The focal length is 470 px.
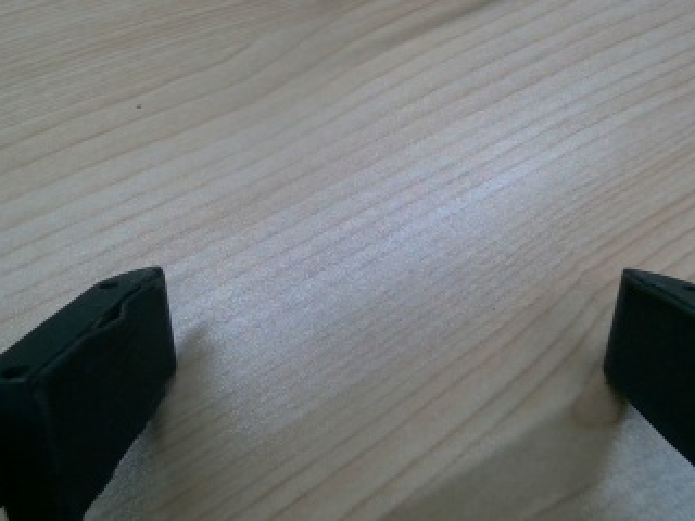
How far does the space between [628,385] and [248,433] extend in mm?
73

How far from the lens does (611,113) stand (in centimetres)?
12.9

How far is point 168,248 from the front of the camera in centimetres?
10.8

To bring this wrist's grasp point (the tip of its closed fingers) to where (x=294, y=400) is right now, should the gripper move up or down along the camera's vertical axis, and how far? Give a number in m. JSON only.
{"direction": "down", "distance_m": 0.022}

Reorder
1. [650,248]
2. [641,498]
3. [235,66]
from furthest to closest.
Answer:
[235,66] → [650,248] → [641,498]

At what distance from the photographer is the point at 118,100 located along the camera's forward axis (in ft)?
0.419

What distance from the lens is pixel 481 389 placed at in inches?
3.77

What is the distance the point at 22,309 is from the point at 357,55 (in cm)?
10.8

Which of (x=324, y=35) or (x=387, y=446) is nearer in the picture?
(x=387, y=446)

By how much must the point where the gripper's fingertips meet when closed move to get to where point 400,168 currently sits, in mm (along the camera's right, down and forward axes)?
(4, -30, 7)

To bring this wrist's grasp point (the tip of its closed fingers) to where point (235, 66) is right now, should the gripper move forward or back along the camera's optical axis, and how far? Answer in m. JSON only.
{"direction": "forward", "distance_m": 0.021}

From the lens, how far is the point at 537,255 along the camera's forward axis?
109 mm

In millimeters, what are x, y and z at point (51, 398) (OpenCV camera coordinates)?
(-36, 17, 56)

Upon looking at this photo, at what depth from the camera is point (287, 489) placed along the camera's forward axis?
87 mm

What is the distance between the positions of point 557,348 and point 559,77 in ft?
0.266

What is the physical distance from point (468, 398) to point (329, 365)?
2.9 cm

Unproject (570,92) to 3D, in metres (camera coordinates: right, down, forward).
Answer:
(0.063, -0.047, 0.132)

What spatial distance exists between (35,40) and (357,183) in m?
0.108

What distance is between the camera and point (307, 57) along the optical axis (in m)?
0.136

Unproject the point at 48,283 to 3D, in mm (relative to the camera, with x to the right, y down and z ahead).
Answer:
(-67, 5, 104)

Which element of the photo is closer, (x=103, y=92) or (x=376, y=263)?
(x=376, y=263)

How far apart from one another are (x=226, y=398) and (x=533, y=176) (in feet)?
0.295

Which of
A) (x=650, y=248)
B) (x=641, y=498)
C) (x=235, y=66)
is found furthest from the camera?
(x=235, y=66)

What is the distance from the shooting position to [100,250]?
108 millimetres

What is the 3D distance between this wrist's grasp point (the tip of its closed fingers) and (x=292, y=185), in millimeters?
34

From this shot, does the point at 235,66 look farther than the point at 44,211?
Yes

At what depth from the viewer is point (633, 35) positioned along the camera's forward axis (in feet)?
0.470
